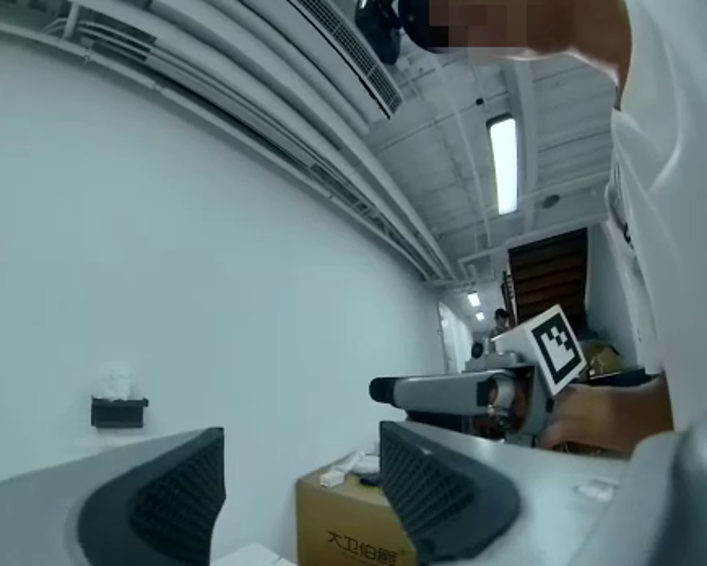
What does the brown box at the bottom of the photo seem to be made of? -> It seems to be made of cardboard.
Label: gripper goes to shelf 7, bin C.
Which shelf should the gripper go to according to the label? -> The gripper should go to shelf 7.
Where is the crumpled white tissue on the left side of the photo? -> It is on top of the small dark holder against the wall.
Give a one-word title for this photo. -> Workshop
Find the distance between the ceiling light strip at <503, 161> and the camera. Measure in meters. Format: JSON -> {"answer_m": 1.77}
